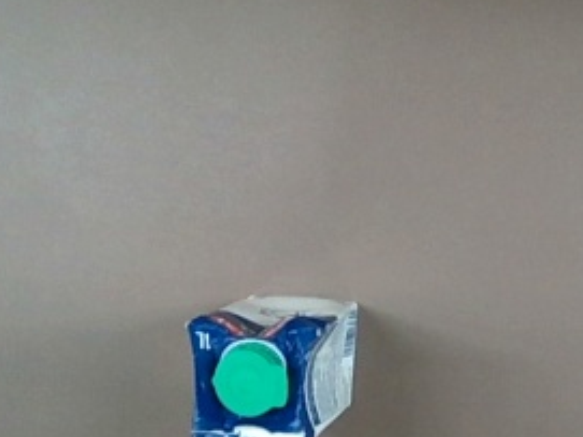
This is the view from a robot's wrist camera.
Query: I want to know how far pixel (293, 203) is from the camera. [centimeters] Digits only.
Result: 57.0
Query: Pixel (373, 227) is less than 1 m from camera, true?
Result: yes
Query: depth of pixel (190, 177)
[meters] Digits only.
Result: 0.582
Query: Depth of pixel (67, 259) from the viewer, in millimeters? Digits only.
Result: 594
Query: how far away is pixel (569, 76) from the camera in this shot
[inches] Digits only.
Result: 21.4
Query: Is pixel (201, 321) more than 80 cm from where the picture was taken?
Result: no
